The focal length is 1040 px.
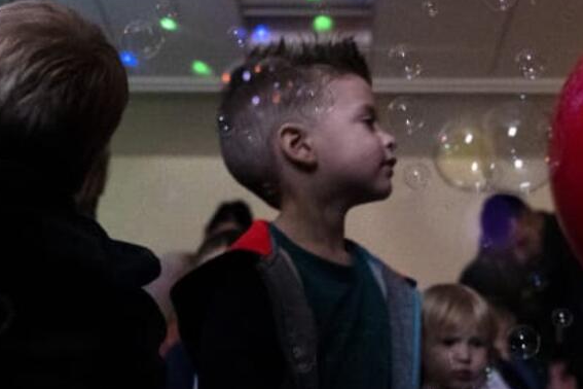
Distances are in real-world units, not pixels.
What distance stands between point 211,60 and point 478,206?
1.37 meters

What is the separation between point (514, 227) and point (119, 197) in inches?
96.9

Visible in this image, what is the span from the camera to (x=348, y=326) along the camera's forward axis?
137cm

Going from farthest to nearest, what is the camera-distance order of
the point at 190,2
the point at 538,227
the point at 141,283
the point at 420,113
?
the point at 190,2 > the point at 538,227 > the point at 420,113 > the point at 141,283

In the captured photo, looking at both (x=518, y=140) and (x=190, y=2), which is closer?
(x=518, y=140)

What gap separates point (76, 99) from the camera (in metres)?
1.07

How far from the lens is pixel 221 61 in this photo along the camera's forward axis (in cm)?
453

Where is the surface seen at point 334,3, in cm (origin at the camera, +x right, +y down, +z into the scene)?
(17, -74, 401)

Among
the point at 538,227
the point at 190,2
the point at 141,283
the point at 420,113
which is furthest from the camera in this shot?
the point at 190,2

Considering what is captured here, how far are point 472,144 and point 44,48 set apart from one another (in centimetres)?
174

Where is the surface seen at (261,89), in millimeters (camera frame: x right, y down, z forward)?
(-45, -160, 1591)

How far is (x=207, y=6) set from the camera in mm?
4008

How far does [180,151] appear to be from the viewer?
492 cm

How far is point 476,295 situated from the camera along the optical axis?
188cm

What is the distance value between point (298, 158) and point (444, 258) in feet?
10.7

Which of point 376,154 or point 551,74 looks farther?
point 551,74

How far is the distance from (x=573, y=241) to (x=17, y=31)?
61cm

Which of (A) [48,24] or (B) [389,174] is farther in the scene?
(B) [389,174]

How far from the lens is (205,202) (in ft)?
15.9

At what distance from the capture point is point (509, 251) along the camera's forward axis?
9.17 ft

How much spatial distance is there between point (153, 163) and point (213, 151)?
28 cm

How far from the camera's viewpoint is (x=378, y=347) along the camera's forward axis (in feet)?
4.58

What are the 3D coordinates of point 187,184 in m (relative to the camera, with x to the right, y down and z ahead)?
(-0.48, -0.05, 4.88)
